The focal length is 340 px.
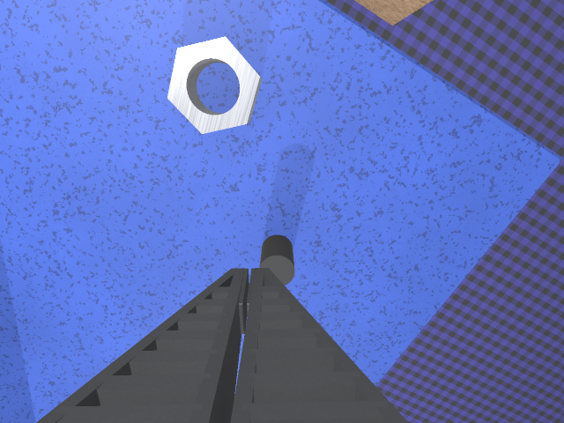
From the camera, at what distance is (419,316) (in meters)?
0.22

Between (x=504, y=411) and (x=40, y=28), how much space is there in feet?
5.52

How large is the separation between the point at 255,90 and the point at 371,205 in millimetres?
92

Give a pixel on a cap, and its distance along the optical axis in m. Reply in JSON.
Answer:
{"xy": [278, 257], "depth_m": 0.176}

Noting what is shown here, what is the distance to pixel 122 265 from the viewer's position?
208 mm

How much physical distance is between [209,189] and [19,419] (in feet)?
0.75

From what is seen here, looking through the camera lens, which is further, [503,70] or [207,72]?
[503,70]

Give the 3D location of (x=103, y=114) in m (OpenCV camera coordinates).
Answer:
(-0.095, -0.052, 0.180)

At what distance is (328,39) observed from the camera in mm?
169

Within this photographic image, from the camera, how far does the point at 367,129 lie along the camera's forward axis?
0.601 feet

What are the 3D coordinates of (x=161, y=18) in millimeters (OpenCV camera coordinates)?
(-59, -94, 165)

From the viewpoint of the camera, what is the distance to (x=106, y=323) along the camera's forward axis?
0.727 ft

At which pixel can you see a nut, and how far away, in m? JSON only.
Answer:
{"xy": [188, 82], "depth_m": 0.159}

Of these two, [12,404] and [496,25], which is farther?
[496,25]

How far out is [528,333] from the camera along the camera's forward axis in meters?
1.16

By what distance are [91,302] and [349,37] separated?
218mm

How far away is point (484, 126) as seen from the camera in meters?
0.18

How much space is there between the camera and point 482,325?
114.7cm
